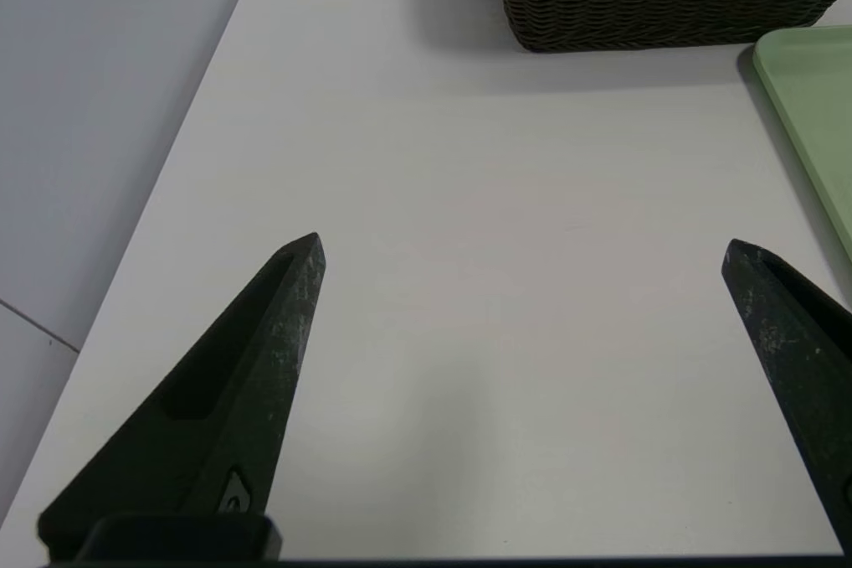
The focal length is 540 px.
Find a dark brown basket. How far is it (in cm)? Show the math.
Pixel: (582, 7)
Edge pixels: (505, 8), (826, 8)
Span in the image = 826 - 505 = 321 px
True span ≈ 23.6 cm
Depth = focal length * true span / span in the image = 540 * 23.6 / 321 = 39.7 cm
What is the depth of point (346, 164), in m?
0.365
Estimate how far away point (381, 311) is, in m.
0.298
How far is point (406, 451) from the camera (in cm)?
25.4
